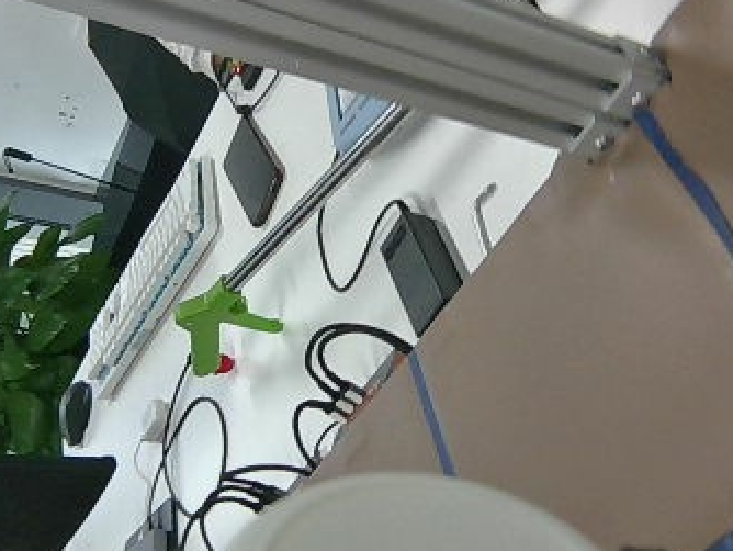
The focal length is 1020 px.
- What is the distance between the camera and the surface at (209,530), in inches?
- It's 42 in away.
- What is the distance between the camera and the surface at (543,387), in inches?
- It's 23 in away.
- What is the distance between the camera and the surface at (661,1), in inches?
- It's 26 in away.
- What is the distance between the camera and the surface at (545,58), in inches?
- It's 20 in away.
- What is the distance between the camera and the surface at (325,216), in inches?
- It's 40 in away.
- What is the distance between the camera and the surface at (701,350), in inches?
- It's 20 in away.
